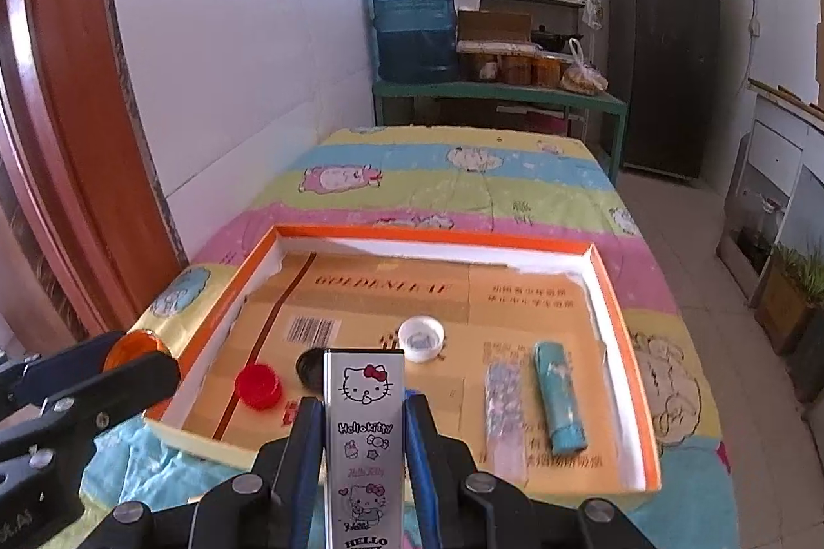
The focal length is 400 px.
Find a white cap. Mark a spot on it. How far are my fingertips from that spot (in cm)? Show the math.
Where the fingertips would meet: pixel (368, 414), depth ≈ 12.9 cm
White cap: pixel (421, 337), depth ≈ 26.7 cm
Forward = object depth − fingertip depth = 26.7 − 12.9 = 13.8 cm
Right of the fingertips ≈ 3.7 cm
Down from the fingertips ≈ -1.5 cm
Total distance = √(forward² + right² + down²) = √(13.8² + 3.7² + (-1.5)²) = 14.4 cm
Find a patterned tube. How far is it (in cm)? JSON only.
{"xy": [502, 423], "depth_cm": 20.4}
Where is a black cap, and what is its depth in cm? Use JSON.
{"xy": [309, 366], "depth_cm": 25.7}
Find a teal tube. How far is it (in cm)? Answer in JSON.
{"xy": [560, 397], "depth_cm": 21.9}
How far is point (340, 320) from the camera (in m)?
0.297
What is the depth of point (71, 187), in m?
0.261
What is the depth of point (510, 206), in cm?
43.3
